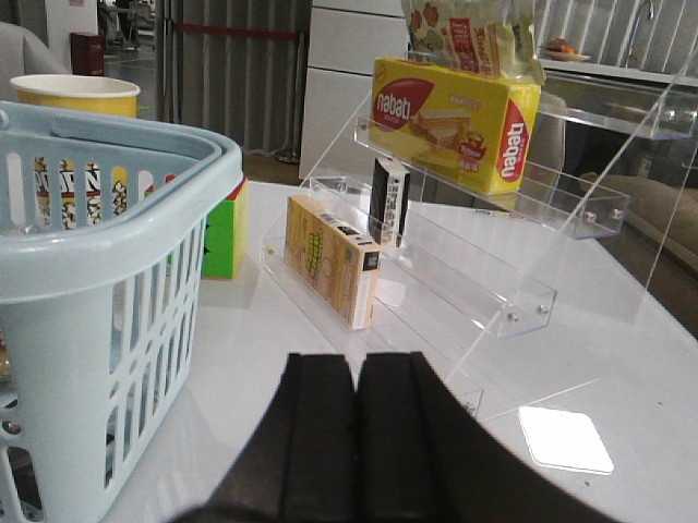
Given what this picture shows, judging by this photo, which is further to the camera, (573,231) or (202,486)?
(573,231)

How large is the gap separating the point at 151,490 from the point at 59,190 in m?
0.218

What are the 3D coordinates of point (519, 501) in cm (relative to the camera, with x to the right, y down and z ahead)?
(2.2, 3.3, 7.0)

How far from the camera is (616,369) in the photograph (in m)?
0.505

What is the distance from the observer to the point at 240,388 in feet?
1.373

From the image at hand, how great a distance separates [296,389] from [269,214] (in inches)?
26.87

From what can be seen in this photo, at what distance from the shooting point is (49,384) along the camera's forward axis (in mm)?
224

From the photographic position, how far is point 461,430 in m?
0.085

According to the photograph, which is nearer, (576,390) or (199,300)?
(576,390)

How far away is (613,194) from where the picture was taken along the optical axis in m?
0.394

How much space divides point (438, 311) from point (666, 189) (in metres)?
0.238

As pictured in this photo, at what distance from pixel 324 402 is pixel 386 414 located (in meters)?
0.011

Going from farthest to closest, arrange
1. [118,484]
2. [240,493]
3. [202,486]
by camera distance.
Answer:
[202,486]
[118,484]
[240,493]

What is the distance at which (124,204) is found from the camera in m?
0.400

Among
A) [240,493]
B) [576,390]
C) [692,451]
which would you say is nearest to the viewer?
[240,493]

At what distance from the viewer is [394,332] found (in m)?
0.517

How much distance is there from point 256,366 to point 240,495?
1.256 ft

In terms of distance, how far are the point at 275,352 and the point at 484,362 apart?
0.623 feet

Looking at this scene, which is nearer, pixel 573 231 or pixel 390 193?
pixel 573 231

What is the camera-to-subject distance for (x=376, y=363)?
0.109 m

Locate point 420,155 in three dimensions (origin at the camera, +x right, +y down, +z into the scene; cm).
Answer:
(7.4, -9.2, 53.0)

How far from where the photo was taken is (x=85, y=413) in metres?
0.247

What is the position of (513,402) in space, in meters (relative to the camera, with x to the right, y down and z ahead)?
(0.137, 0.126, 0.442)
